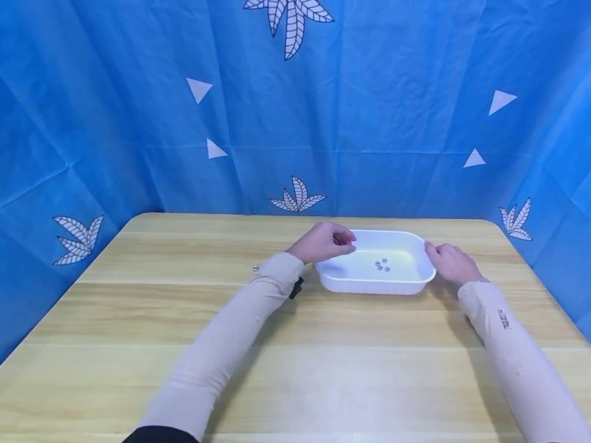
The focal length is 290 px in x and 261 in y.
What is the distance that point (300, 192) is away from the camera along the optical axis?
2.494 feet

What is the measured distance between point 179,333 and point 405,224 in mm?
589

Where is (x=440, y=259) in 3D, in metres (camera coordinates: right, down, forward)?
(0.289, 0.085, 0.550)

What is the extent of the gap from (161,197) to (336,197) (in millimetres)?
467

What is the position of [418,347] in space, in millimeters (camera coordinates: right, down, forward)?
(215, 245, 486)

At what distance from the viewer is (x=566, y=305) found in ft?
1.73

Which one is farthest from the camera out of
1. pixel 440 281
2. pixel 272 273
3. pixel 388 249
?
pixel 388 249

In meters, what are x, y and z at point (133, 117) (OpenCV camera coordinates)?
(-0.347, -0.252, 0.674)

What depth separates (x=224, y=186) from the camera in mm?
779

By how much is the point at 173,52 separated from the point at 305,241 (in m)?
0.47

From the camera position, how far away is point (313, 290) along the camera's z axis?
1.966 ft

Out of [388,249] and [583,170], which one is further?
[388,249]

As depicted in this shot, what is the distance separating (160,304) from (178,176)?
356 millimetres

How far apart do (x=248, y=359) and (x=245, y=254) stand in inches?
9.78

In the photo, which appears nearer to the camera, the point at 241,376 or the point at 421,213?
the point at 241,376

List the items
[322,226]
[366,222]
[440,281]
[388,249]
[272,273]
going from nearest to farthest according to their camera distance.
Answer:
1. [272,273]
2. [322,226]
3. [440,281]
4. [388,249]
5. [366,222]

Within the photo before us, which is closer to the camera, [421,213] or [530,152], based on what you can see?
[530,152]

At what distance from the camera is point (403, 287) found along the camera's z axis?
0.57m

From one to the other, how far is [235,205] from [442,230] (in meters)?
0.57

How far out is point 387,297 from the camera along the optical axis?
580 millimetres

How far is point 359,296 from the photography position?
22.97 inches

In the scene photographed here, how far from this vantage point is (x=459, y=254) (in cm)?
54.7

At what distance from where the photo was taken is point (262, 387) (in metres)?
0.45
